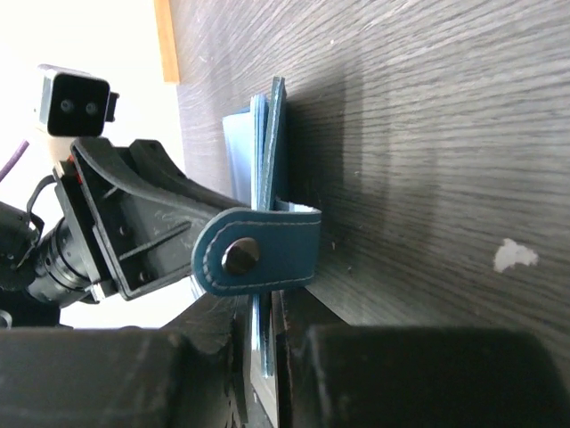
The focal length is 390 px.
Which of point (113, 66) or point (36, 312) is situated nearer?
point (36, 312)

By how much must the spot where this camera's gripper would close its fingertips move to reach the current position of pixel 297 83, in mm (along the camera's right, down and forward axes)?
(14, -79, 25)

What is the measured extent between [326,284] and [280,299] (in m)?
0.07

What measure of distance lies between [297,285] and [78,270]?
208 millimetres

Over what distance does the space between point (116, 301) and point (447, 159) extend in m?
0.72

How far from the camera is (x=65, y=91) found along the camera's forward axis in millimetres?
240

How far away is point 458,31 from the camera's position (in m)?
0.09

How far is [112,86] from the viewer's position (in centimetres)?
62.2

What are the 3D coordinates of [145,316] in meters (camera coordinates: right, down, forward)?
(-0.267, 0.197, 0.722)

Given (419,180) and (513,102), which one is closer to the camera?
(513,102)

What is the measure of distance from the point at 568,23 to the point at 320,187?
10.5cm

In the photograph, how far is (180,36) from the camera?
48.2cm

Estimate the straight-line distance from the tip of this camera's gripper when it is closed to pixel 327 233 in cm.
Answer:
3.3

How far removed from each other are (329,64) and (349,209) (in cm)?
5.5

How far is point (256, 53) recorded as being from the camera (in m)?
0.22

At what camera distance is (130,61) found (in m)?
0.62

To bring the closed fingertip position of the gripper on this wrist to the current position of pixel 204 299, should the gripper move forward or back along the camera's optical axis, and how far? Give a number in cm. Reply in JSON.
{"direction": "back", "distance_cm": 5.1}

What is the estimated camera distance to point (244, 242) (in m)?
0.09

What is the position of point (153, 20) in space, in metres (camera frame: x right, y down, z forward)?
(-0.216, -0.316, 0.624)

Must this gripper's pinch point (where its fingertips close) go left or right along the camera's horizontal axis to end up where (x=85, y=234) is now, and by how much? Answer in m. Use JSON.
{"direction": "left", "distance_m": 0.111}

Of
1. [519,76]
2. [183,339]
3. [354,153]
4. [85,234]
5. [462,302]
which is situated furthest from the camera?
[85,234]

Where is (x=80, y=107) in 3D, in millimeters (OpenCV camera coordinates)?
(-137, -71, 253)

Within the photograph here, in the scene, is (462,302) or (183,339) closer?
(183,339)

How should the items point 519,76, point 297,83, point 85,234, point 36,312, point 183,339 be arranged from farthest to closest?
point 36,312, point 85,234, point 297,83, point 519,76, point 183,339

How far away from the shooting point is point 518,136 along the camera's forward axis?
0.08 m

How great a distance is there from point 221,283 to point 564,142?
0.242 feet

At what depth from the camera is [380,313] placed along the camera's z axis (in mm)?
133
